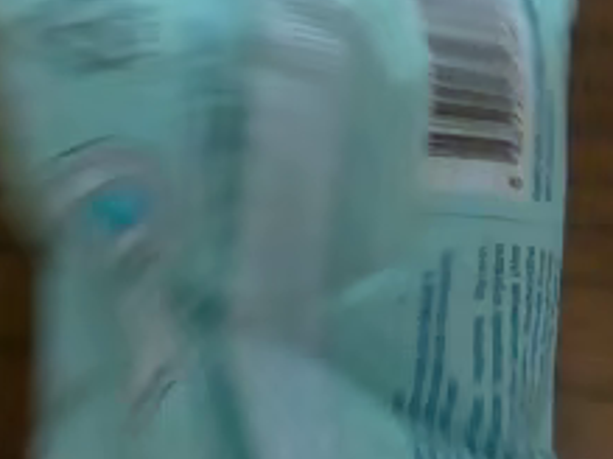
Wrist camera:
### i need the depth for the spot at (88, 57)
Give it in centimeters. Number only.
10.7

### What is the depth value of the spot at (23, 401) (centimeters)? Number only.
11.4

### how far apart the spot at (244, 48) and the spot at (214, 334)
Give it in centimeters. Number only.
3.4

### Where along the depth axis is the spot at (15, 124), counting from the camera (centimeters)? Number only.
11.3

